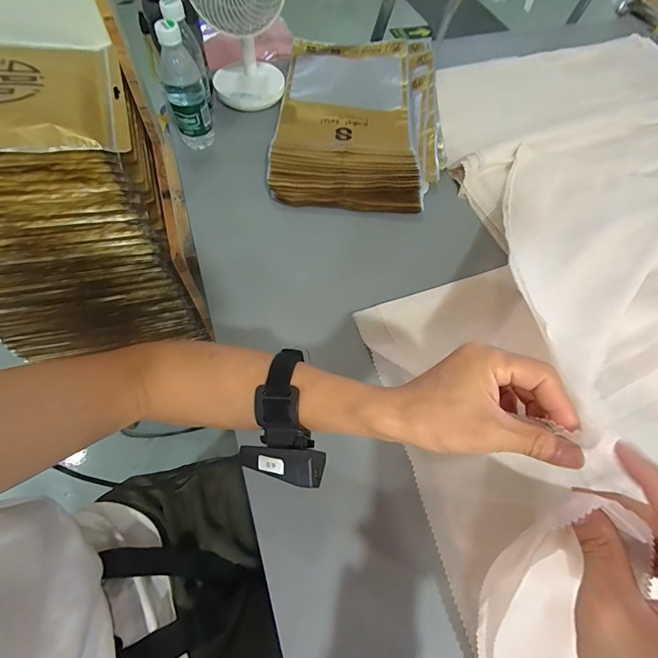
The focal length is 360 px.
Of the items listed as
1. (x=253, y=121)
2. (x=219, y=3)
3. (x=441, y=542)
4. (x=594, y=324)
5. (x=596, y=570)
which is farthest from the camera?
(x=253, y=121)

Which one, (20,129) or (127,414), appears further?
(20,129)

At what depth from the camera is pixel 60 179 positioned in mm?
450

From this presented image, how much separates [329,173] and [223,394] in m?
0.432

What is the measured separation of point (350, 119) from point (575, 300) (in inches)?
19.73

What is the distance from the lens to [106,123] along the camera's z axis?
45.3 centimetres

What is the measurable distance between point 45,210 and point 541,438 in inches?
24.06

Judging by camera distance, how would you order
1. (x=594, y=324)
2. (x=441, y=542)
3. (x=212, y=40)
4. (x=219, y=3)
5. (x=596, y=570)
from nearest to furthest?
(x=596, y=570) → (x=441, y=542) → (x=594, y=324) → (x=219, y=3) → (x=212, y=40)

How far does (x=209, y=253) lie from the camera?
523mm

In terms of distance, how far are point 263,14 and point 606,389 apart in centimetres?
74.2

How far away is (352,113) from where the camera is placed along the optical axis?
0.696 meters

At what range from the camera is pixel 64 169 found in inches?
17.38

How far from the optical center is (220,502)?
0.537 m

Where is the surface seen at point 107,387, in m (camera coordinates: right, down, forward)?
(-0.168, 0.044, 0.274)

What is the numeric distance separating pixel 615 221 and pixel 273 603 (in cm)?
69.2

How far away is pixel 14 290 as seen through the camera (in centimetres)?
56.9

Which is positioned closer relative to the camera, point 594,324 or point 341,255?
point 594,324

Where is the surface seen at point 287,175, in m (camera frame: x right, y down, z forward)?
(-0.068, -0.249, 0.584)

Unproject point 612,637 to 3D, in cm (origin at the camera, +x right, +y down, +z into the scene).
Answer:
(13.8, 15.0, 18.2)

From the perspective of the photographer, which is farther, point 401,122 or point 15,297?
point 401,122

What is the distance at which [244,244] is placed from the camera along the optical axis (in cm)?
54.0

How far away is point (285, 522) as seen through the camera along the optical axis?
39.6 cm

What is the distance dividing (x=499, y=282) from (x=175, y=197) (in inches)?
20.91
